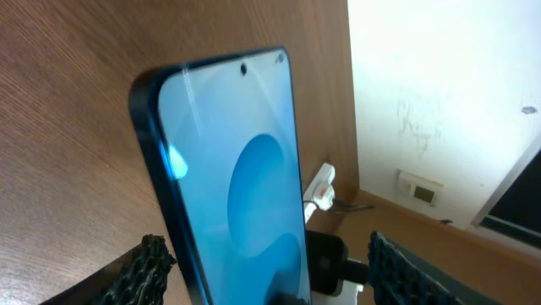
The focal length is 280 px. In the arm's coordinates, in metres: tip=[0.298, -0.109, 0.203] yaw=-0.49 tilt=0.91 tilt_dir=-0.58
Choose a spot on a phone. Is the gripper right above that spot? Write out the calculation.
Phone: pixel (213, 109)
Going straight down, the gripper lands at: (252, 240)
Gap right in the picture ≈ -0.005 m
Gap up in the picture ≈ 0.050 m
Picture right, in the arm's axes = (cos(yaw), sin(yaw)) = (cos(-0.49), sin(-0.49)) = (0.882, -0.471)
Picture up, in the arm's axes = (-sin(yaw), cos(yaw)) = (0.471, 0.882)
Move = gap right · picture right + gap up · picture up = -0.005 · (0.882, -0.471) + 0.050 · (0.471, 0.882) = (0.019, 0.046) m
Target = tip + move = (0.298, -0.109) + (0.019, 0.046) = (0.317, -0.063) m
Distance to move = √(0.019² + 0.046²) = 0.050 m
Lined up (within 0.02 m)? 0.050 ≥ 0.02, so no
